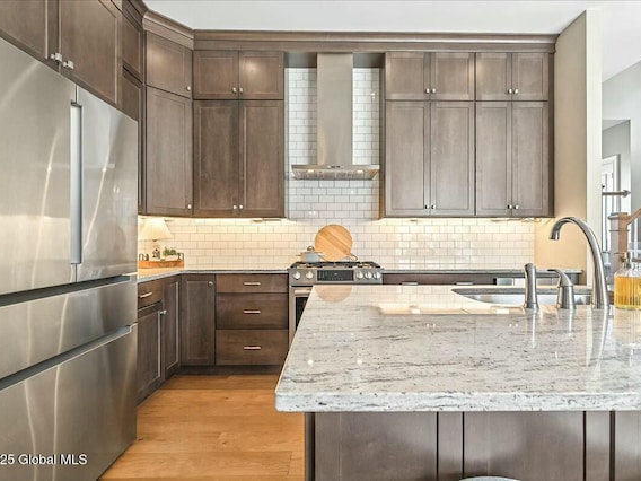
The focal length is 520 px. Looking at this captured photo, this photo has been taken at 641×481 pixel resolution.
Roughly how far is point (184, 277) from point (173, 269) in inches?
4.2

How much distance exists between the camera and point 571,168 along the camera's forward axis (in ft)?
13.1

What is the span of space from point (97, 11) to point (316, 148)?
2.39m

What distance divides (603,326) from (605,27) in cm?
373

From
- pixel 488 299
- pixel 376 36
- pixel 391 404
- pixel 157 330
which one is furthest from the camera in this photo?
pixel 376 36

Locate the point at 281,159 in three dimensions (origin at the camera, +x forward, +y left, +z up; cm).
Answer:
(436, 33, 68)

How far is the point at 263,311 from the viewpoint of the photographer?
13.6 feet

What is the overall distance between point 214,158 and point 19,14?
2468mm

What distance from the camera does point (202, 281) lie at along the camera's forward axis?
4.13 m

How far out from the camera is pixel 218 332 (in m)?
4.15

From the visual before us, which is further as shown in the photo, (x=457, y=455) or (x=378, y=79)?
(x=378, y=79)

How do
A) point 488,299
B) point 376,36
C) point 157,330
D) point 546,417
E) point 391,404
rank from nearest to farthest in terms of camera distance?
point 391,404 < point 546,417 < point 488,299 < point 157,330 < point 376,36

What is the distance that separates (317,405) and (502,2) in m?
3.79

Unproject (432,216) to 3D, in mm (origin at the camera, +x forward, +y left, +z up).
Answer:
(4373, -956, 207)

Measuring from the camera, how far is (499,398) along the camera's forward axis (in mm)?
724

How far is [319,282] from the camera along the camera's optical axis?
4.07 metres

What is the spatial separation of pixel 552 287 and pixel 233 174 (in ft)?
9.27

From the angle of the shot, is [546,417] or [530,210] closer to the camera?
[546,417]

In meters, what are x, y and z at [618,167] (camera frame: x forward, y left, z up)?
(7.33, -4.30, 1.05)

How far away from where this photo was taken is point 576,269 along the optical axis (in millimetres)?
3872

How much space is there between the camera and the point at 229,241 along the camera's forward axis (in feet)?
15.4

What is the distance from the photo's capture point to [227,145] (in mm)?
4344

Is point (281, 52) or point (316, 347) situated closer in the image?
point (316, 347)
